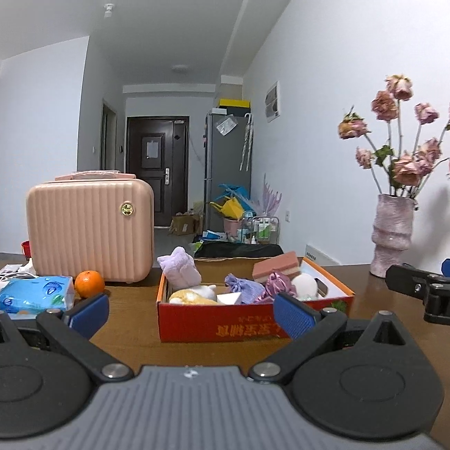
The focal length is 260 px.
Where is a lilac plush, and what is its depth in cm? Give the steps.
Location: (180, 272)
Edge pixels: (165, 276), (193, 263)
Size in the image = √((193 − 165)² + (276 − 263)²) = 31 px
Physical size ≈ 5.4 cm
Distance from the camera = focal length × physical size ÷ size in the image = 260 × 5.4 ÷ 31 = 45.3 cm
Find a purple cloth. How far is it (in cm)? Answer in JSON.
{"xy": [250, 289], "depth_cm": 48.2}
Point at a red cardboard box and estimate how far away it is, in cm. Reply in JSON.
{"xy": [180, 322], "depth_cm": 36.4}
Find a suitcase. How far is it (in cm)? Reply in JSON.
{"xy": [82, 224], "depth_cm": 53.4}
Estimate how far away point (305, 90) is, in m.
1.485
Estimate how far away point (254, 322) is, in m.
0.367
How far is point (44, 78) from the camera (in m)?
2.278
